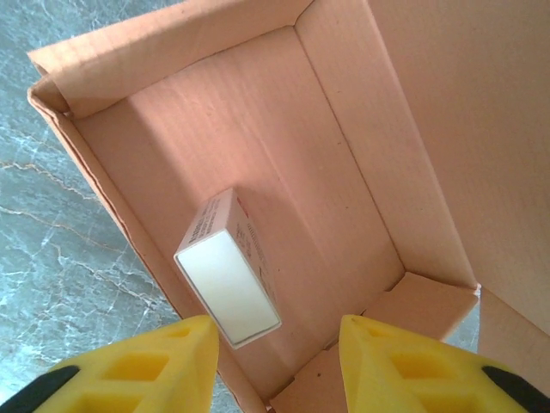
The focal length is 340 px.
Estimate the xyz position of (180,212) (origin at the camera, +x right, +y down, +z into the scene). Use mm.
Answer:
(-38, 4, 131)

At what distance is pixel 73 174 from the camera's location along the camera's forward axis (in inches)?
4.50

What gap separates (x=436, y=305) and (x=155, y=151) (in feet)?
0.455

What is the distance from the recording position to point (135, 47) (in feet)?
0.290

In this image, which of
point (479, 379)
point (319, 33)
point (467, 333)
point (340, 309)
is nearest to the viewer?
point (479, 379)

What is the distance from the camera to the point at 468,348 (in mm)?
216

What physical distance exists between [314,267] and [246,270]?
0.082m

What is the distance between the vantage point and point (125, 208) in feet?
0.385

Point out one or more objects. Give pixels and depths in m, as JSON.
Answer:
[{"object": "small white carton", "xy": [228, 280], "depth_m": 0.083}, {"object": "open paper box", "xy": [258, 138], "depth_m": 0.145}]

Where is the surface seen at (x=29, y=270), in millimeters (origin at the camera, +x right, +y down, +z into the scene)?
(-82, 22, 110)

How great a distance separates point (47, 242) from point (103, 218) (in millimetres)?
18

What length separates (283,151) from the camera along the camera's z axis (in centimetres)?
15.1

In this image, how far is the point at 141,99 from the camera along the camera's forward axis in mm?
123

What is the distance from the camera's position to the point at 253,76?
143 mm

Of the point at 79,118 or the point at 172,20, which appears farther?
the point at 79,118

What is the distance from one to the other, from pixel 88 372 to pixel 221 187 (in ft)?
0.282

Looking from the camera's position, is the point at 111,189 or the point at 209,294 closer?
the point at 209,294

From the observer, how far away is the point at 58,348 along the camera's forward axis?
11.4cm
